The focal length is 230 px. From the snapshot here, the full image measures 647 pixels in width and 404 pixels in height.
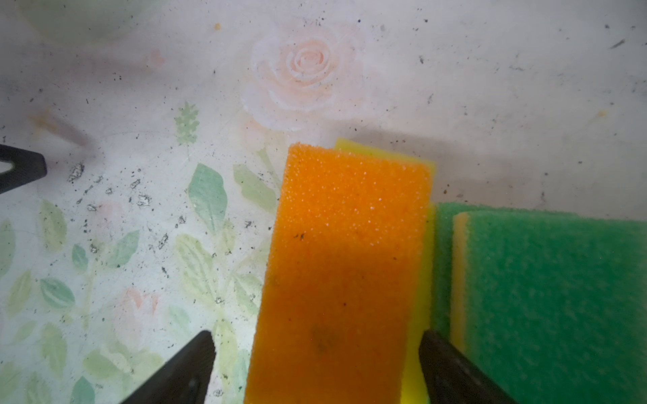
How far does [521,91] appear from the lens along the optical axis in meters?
0.17

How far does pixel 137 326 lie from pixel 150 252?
0.05 meters

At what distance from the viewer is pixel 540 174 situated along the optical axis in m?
0.16

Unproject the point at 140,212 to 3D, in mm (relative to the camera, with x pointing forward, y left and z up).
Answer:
(184, 144, -1)

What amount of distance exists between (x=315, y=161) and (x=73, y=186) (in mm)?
224

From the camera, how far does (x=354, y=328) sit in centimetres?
9.6

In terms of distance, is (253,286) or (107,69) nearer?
(253,286)

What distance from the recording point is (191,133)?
186mm

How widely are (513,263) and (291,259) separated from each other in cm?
9.5

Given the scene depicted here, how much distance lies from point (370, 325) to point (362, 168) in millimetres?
63

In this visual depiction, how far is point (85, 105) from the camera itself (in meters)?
0.20

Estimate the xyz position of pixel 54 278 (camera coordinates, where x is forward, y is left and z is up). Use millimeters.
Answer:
(186, 216, -51)

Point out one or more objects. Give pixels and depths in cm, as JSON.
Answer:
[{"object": "orange sponge", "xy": [350, 262], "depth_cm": 9.9}]

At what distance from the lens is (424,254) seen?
118 millimetres

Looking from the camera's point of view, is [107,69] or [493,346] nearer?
[493,346]

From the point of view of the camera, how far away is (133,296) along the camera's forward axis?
0.583ft

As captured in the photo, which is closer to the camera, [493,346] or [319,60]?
[493,346]

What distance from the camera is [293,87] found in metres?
0.18
